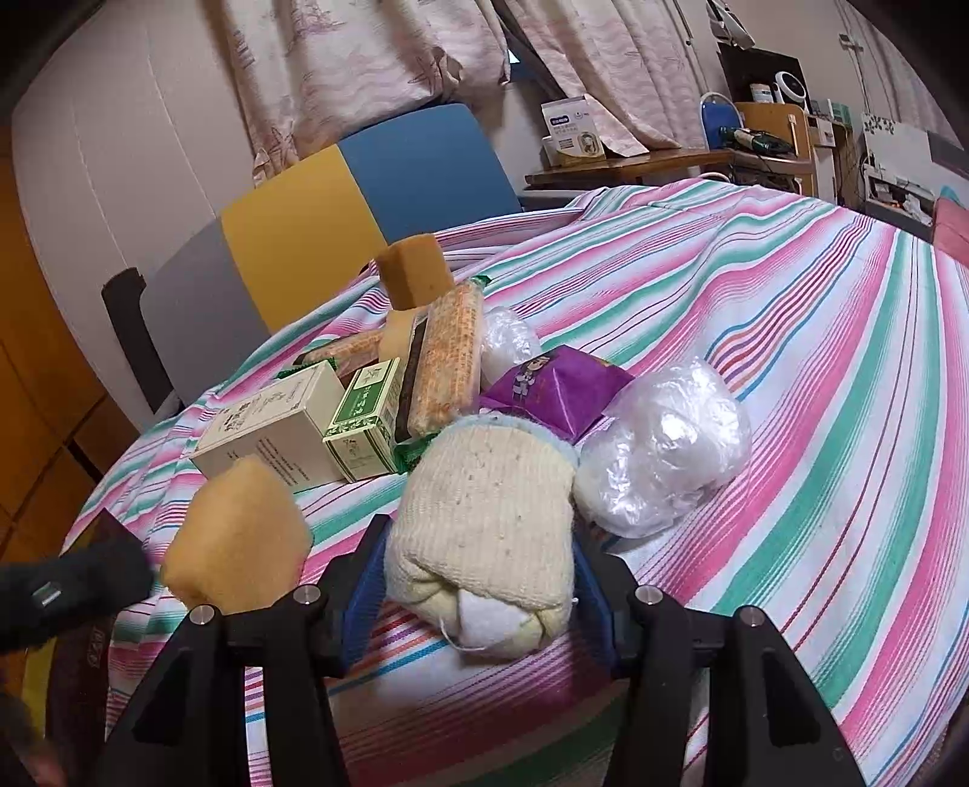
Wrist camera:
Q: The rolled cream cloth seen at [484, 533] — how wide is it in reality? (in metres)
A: 0.049
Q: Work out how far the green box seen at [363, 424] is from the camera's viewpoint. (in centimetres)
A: 17.3
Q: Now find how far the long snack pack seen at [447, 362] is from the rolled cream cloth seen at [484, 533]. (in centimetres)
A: 10.4
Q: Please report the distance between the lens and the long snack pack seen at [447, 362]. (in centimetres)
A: 17.5
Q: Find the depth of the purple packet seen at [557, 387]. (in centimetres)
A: 14.5
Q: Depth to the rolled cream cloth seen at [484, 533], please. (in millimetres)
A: 88
